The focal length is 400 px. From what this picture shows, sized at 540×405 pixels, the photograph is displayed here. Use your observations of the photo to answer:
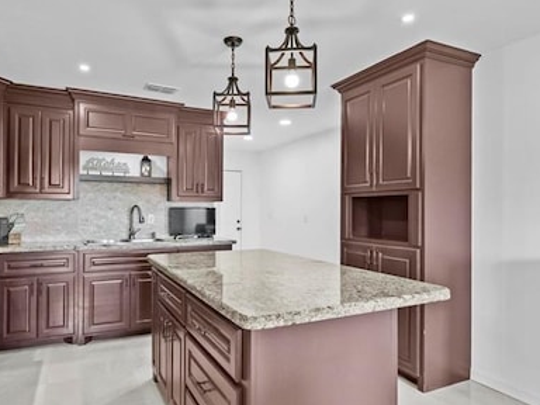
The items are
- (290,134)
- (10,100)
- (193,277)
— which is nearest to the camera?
(193,277)

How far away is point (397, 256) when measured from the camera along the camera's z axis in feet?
10.4

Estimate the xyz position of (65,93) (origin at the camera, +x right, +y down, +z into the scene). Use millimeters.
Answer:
(-2122, -1121, 4045)

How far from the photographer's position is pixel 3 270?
137 inches

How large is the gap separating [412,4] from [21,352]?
13.8 feet

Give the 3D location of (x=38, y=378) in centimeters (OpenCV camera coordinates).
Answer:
(-182, 138, 298)

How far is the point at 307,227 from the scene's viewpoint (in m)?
6.49

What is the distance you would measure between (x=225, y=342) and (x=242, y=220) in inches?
250

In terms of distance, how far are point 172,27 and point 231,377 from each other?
224 centimetres

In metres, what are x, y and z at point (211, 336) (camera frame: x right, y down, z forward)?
(-0.25, 0.57, 1.65)

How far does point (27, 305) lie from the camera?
11.8 ft

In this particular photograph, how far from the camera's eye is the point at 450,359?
3.06 meters

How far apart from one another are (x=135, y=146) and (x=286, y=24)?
2.39 meters

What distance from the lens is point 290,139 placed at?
263 inches

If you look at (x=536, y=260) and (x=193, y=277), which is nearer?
(x=193, y=277)

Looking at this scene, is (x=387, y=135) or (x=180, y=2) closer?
(x=180, y=2)

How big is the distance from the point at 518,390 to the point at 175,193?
3.64 metres

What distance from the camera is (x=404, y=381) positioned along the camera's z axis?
3.09 m

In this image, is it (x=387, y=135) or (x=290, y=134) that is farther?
(x=290, y=134)

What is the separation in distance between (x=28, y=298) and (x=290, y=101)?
3.17m

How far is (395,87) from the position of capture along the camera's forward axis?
3.20 m

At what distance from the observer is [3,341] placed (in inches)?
137

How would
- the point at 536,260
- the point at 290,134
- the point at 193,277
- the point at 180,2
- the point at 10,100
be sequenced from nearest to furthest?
1. the point at 193,277
2. the point at 180,2
3. the point at 536,260
4. the point at 10,100
5. the point at 290,134
